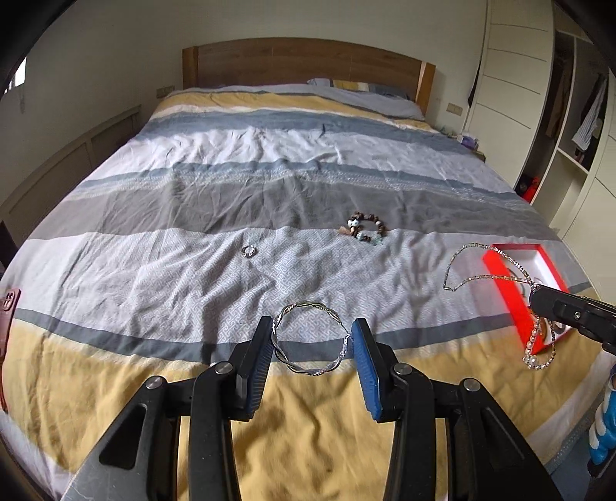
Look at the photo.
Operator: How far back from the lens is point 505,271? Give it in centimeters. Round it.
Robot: Looks like 29 centimetres.
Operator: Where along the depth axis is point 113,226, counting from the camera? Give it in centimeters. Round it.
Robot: Close to 32 centimetres.
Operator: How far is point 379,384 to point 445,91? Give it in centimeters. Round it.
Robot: I get 223 centimetres.
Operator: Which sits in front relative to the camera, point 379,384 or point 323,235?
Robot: Point 379,384, it seems.
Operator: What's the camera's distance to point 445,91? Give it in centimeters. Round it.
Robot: It's roughly 136 centimetres from the lens.
